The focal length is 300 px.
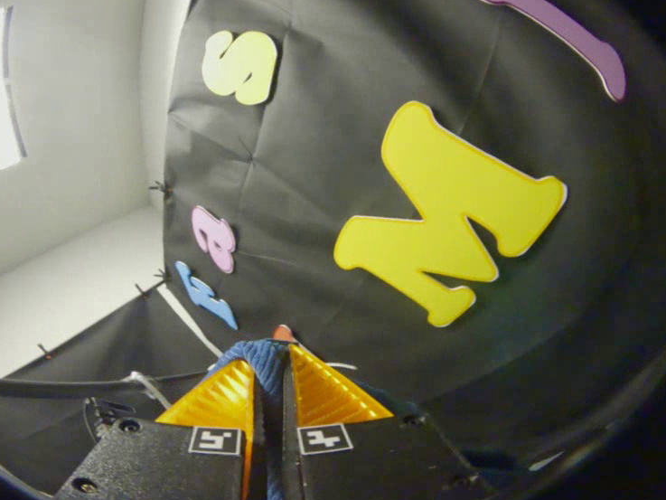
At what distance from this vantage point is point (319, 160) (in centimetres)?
51.3

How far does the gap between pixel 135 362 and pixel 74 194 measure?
144.2 centimetres

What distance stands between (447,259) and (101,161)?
7.107 feet

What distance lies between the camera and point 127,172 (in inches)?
68.35

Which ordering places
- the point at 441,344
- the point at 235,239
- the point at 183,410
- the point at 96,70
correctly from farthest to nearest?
the point at 96,70 → the point at 235,239 → the point at 441,344 → the point at 183,410

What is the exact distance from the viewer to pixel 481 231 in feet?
1.29

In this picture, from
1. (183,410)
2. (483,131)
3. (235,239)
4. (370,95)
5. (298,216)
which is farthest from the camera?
(235,239)

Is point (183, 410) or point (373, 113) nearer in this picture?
point (183, 410)

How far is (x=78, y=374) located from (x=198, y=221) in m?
1.07

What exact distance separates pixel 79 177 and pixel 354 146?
79.11 inches

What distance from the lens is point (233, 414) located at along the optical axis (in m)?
0.08

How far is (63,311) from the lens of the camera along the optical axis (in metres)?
1.18

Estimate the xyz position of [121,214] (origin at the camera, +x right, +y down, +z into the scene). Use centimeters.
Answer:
(-169.7, -30.5, 190.0)

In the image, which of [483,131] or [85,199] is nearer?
[483,131]

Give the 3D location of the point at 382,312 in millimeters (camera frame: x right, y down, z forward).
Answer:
(100, 137, 556)

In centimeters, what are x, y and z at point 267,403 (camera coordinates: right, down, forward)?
(-2.2, 6.9, 9.9)

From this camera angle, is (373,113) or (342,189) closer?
(373,113)

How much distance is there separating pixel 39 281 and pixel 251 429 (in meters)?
2.24

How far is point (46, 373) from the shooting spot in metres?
0.76

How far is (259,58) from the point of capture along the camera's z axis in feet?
1.56

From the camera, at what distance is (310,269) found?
0.62 meters

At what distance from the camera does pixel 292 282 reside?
672mm

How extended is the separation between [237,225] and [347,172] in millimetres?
373
